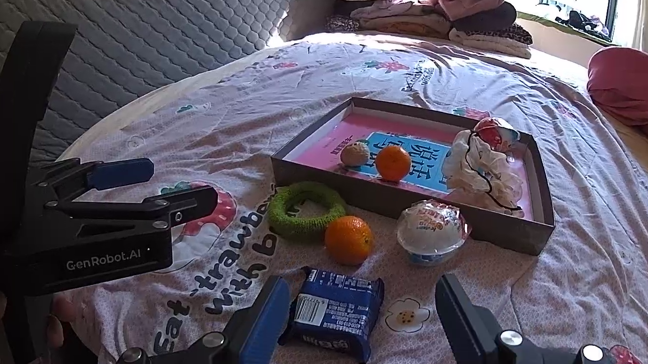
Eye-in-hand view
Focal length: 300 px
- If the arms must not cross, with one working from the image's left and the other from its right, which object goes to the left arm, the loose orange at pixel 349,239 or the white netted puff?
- the loose orange
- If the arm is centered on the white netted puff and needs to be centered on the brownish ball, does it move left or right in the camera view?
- left
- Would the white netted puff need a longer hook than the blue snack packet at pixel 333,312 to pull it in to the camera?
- yes
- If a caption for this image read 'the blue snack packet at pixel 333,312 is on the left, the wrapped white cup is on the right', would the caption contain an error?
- no
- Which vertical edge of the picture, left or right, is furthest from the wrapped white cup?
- left
